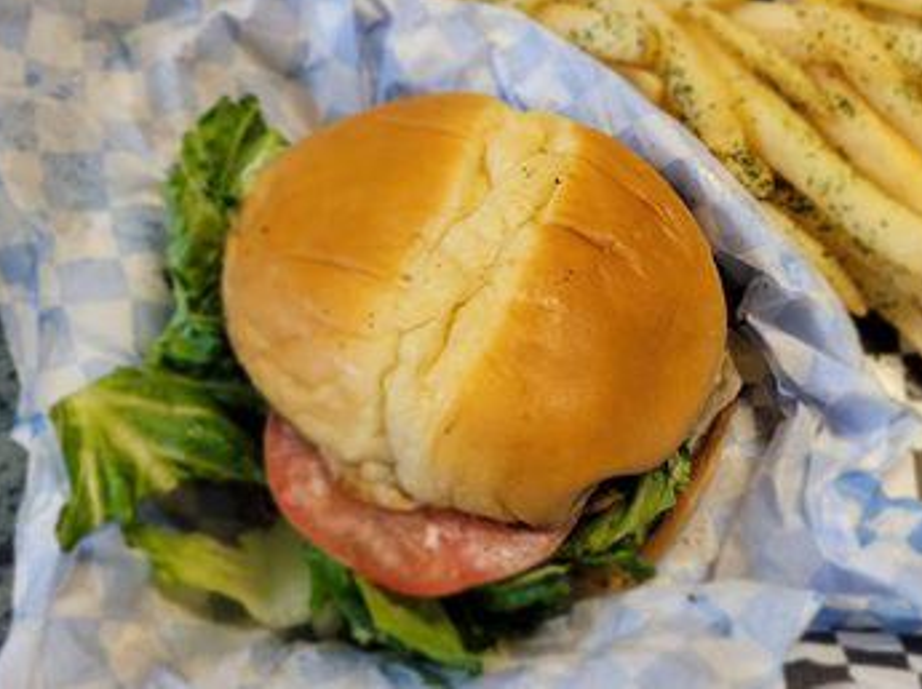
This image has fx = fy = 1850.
I'm curious how wide the golden brown bun located at [477, 308] is. [mm] Reply in plain English. That'd be about 104 millimetres.
How wide do my fingers need to spread to hold the burger located at [410, 377]? [mm] Reply in plain English. Around 118 millimetres across.
